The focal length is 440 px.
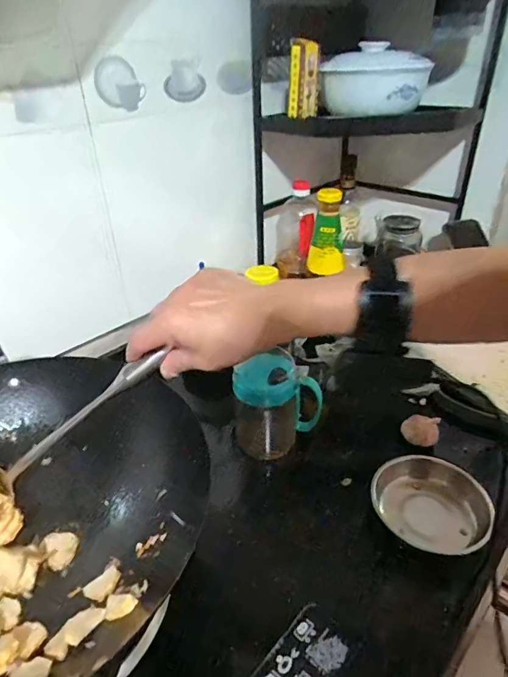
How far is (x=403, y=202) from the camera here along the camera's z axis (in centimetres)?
89.5

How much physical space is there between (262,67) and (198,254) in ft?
1.125

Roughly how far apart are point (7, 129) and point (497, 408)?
733mm

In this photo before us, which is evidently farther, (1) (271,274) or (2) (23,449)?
(1) (271,274)

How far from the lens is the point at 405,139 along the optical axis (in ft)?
2.392

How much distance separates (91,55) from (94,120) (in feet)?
0.247

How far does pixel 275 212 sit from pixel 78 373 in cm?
52.0

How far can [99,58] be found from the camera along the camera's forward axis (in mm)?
571

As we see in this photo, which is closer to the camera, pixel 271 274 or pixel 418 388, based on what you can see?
pixel 418 388

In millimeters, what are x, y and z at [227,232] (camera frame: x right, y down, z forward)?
(-54, -216, 907)

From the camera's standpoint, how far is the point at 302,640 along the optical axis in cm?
40.2

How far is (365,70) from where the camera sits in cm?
67.1

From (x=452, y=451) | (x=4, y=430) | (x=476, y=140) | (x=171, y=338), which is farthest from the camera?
(x=476, y=140)

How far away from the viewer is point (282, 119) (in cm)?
72.7

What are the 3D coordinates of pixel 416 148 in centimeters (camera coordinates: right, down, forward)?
(28.4, -33.2, 77.4)

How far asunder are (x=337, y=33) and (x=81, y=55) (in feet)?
1.405

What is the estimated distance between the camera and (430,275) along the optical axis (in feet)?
1.016

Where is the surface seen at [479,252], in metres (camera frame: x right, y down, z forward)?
(0.162, -0.062, 0.319)

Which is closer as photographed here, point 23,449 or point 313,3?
point 23,449

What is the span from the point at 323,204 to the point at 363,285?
0.417m

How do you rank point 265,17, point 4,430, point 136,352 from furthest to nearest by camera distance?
1. point 265,17
2. point 4,430
3. point 136,352

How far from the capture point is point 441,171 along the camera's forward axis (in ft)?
3.038

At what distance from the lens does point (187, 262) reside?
0.871 meters
